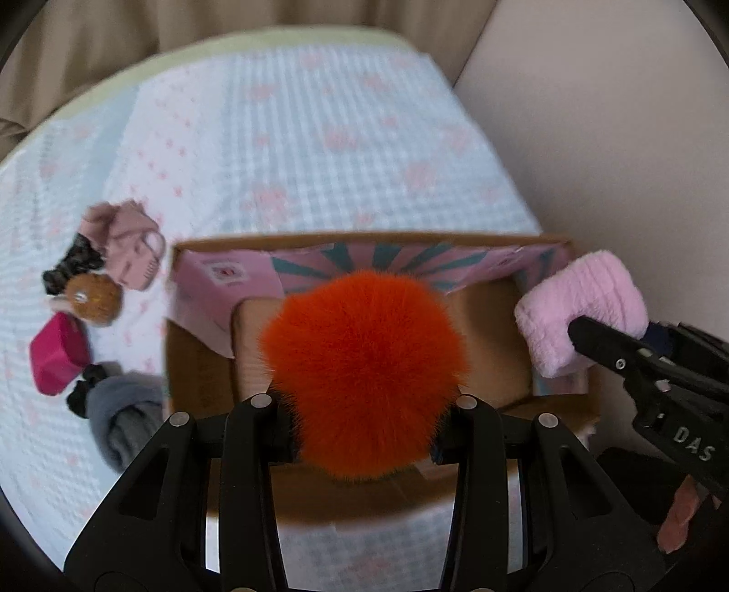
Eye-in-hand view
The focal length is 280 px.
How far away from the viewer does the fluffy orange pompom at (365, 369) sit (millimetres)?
About 76mm.
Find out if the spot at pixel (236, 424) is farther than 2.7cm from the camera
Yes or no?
Yes.
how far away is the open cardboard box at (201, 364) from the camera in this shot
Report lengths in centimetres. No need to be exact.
About 15cm.
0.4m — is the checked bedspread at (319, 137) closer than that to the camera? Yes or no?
Yes.
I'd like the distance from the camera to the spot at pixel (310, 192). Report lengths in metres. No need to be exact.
About 0.26m.
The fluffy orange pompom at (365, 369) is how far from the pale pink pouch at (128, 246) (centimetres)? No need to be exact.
About 27cm.
